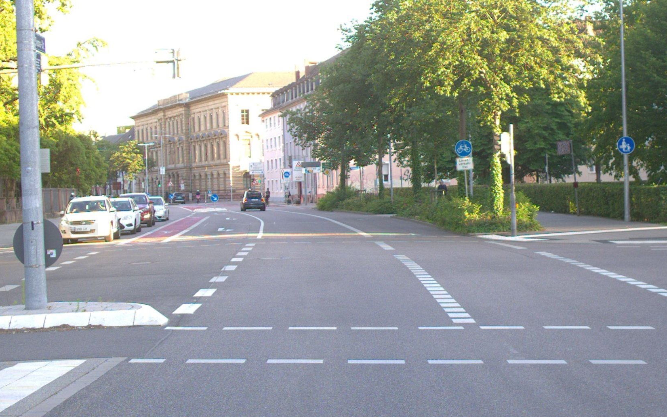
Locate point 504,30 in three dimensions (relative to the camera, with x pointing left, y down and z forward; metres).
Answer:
(-5.43, -5.63, 43.88)

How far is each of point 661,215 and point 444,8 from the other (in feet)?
34.9

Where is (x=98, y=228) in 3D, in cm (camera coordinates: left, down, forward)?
(822, 72, 4866)

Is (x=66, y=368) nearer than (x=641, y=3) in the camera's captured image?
Yes

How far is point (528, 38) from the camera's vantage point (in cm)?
4212

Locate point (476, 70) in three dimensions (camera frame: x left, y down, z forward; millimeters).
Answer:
(-4457, -4278, 43088)

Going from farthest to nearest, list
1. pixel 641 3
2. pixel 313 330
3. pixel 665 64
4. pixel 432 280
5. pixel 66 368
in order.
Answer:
pixel 641 3 → pixel 665 64 → pixel 432 280 → pixel 313 330 → pixel 66 368

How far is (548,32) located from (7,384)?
31977 millimetres

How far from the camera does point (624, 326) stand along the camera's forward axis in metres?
15.5

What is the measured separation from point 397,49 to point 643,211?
10862mm

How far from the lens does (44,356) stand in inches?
509

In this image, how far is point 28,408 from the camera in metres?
9.55

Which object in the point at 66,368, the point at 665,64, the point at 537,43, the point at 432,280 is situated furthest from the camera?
the point at 665,64

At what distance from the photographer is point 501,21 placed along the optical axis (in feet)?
138

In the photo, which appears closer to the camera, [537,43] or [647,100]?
[537,43]

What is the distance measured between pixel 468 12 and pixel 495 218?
21.4 feet

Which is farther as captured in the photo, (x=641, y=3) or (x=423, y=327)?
(x=641, y=3)

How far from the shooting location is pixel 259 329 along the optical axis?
49.8 feet

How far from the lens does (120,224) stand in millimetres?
49126

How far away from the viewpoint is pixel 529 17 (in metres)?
43.4

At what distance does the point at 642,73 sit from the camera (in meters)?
48.5

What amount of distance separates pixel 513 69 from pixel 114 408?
35368mm

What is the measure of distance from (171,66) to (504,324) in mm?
27546
